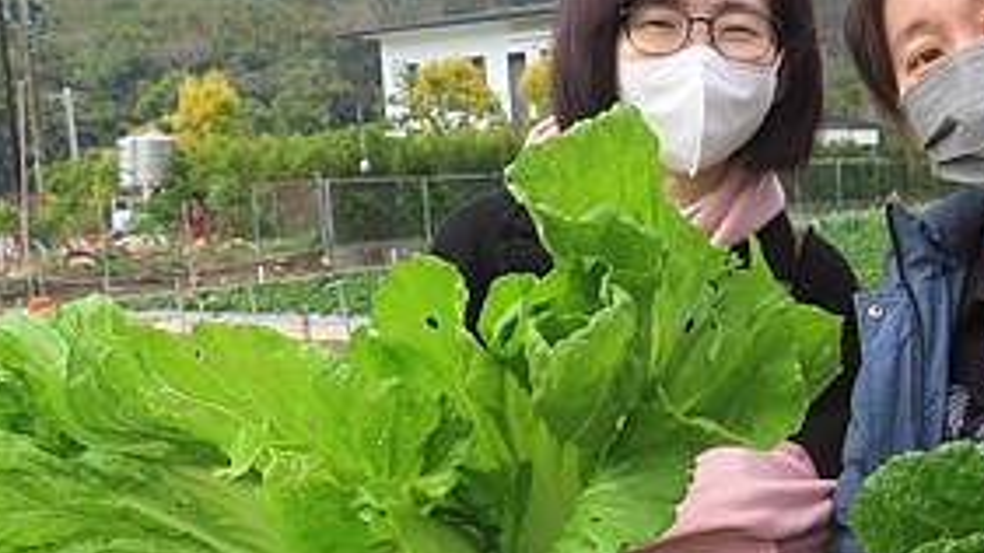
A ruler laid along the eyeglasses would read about 0.4 feet.
